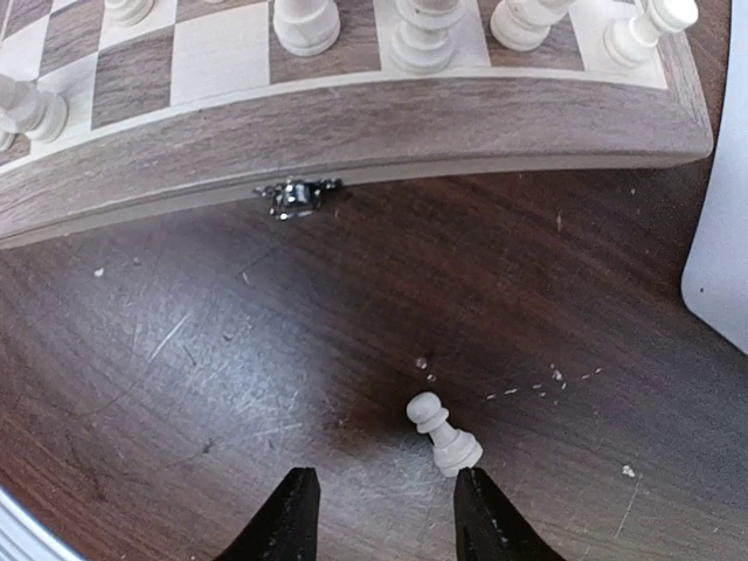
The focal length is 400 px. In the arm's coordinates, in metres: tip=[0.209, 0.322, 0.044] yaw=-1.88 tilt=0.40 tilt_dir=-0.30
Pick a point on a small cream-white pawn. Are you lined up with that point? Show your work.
Small cream-white pawn: pixel (458, 450)
Spot straight below the gripper: (386, 438)
Error right in the image ~ 0.023 m
Error up in the image ~ -0.004 m
Image right, in the arm's axes = (cos(yaw), sin(yaw)) = (cos(-1.88), sin(-1.88)) = (-0.304, -0.953)
Image up, in the arm's axes = (-sin(yaw), cos(yaw)) = (0.953, -0.304)
Move = error right * image right + error up * image up = 0.023 * (-0.304, -0.953) + (-0.004) * (0.953, -0.304) = (-0.011, -0.021) m
Target = tip + move = (0.209, 0.322) + (-0.011, -0.021) = (0.198, 0.301) m
Distance to move = sqrt((-0.011)**2 + (-0.021)**2) = 0.024 m
Lined up (within 0.02 m)? 0.024 >= 0.02, so no
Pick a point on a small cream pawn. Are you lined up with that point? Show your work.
Small cream pawn: pixel (520, 22)
Spot straight below the gripper: (386, 438)
Error right in the image ~ 0.037 m
Error up in the image ~ 0.120 m
Image right, in the arm's axes = (cos(yaw), sin(yaw)) = (cos(-1.88), sin(-1.88)) = (-0.304, -0.953)
Image up, in the arm's axes = (-sin(yaw), cos(yaw)) = (0.953, -0.304)
Move = error right * image right + error up * image up = 0.037 * (-0.304, -0.953) + 0.120 * (0.953, -0.304) = (0.103, -0.072) m
Target = tip + move = (0.209, 0.322) + (0.103, -0.072) = (0.312, 0.250) m
Distance to move = sqrt(0.103**2 + (-0.072)**2) = 0.126 m
Lined up (within 0.02 m)? 0.126 >= 0.02, so no
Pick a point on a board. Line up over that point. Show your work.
Board: pixel (193, 110)
Spot straight below the gripper: (386, 438)
Error right in the image ~ -0.052 m
Error up in the image ~ 0.102 m
Image right, in the arm's axes = (cos(yaw), sin(yaw)) = (cos(-1.88), sin(-1.88)) = (-0.304, -0.953)
Image up, in the arm's axes = (-sin(yaw), cos(yaw)) = (0.953, -0.304)
Move = error right * image right + error up * image up = -0.052 * (-0.304, -0.953) + 0.102 * (0.953, -0.304) = (0.113, 0.019) m
Target = tip + move = (0.209, 0.322) + (0.113, 0.019) = (0.322, 0.341) m
Distance to move = sqrt(0.113**2 + 0.019**2) = 0.115 m
Lined up before moving (within 0.02 m)? 0.115 >= 0.02, so no
